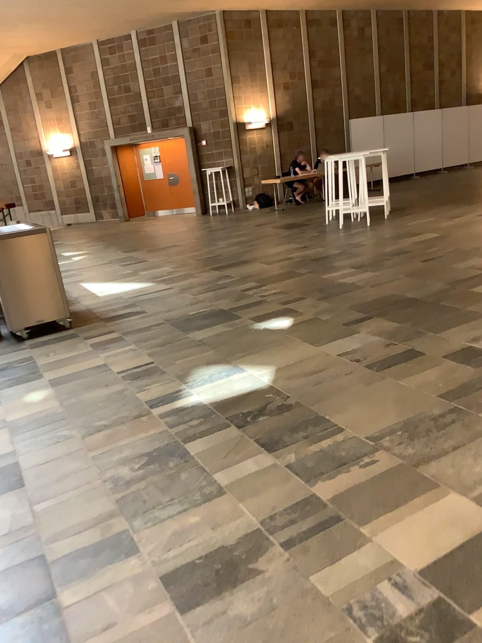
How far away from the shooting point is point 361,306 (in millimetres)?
4754

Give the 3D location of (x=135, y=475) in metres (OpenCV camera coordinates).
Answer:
(-0.51, 0.79, 2.63)

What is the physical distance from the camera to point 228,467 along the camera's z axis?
8.55 feet

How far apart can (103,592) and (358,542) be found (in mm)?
960

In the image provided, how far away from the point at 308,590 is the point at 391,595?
274 mm

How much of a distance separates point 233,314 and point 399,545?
3194 millimetres

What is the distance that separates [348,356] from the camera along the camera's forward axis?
148 inches

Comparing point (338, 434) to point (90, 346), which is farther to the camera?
point (90, 346)

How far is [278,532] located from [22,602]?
975 mm

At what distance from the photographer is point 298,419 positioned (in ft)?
9.76

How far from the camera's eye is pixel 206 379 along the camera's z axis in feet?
12.0

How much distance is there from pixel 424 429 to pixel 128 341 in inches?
108

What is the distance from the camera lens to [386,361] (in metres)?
3.59

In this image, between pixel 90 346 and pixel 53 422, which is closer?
pixel 53 422

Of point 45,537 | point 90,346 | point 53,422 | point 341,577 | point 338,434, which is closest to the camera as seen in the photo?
point 341,577

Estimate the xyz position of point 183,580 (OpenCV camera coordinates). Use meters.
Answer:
(-0.21, 0.96, 1.94)

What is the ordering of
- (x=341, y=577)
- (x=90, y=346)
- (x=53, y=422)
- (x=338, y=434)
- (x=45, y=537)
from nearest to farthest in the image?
1. (x=341, y=577)
2. (x=45, y=537)
3. (x=338, y=434)
4. (x=53, y=422)
5. (x=90, y=346)

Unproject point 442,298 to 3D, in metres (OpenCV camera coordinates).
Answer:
(1.75, -0.13, 4.62)

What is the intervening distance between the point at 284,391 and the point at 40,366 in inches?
83.9

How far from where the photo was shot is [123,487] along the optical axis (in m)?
2.54

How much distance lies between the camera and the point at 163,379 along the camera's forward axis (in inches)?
147

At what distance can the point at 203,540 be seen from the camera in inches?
83.9

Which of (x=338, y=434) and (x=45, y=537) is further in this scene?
(x=338, y=434)
